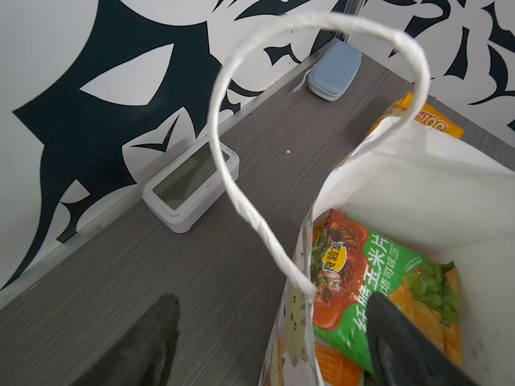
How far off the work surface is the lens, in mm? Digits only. 366
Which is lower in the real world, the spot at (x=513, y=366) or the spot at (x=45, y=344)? spot at (x=45, y=344)
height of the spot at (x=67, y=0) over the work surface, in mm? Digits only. 237
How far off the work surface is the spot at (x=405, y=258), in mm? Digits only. 143
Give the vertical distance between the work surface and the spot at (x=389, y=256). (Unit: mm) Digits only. 145
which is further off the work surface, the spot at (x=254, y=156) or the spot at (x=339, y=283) spot at (x=339, y=283)
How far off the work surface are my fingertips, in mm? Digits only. 261
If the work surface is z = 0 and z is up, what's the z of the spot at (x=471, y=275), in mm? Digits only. 153
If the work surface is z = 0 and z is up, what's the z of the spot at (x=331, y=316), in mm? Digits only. 144
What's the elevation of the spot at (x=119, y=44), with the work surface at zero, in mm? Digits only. 189
